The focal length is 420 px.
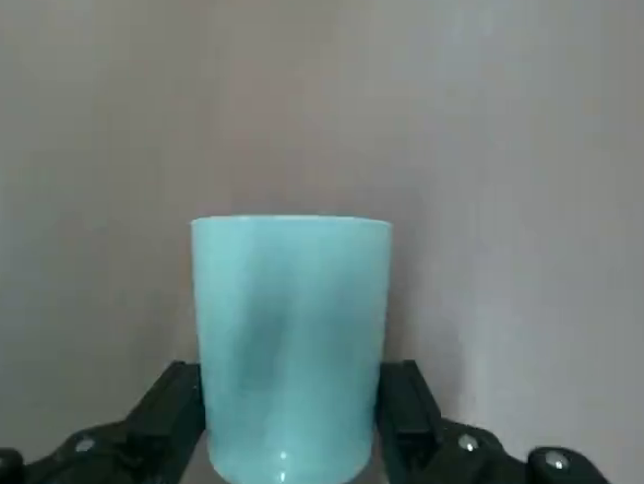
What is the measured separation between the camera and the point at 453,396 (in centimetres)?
18.1

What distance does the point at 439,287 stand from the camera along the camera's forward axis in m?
0.189

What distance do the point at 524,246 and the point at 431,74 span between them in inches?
3.68

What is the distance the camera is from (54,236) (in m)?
0.215

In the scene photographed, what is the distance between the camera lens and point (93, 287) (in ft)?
0.682

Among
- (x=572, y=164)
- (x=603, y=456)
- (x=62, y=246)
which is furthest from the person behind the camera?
(x=62, y=246)

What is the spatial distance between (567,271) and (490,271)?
3.3cm

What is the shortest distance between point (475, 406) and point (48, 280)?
0.212 metres

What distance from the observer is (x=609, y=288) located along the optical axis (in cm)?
18.0

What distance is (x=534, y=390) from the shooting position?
177 millimetres

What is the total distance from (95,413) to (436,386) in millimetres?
159

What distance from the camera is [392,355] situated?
0.187 meters

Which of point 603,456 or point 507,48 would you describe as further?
point 507,48

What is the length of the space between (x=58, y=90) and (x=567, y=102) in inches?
10.27

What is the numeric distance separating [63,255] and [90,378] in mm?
63

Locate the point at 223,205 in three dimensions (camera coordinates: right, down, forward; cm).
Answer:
(-4.8, -1.8, 20.6)

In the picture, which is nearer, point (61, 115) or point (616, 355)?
point (616, 355)

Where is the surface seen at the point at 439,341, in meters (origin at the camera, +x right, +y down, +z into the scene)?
(0.052, 0.044, 0.185)

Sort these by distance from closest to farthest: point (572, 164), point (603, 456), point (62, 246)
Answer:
point (603, 456), point (572, 164), point (62, 246)

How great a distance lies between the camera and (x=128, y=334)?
202mm

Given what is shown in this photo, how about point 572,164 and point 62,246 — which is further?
point 62,246

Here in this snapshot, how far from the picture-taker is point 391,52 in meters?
0.210

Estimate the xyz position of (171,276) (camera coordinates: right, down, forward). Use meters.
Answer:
(-0.073, 0.017, 0.204)
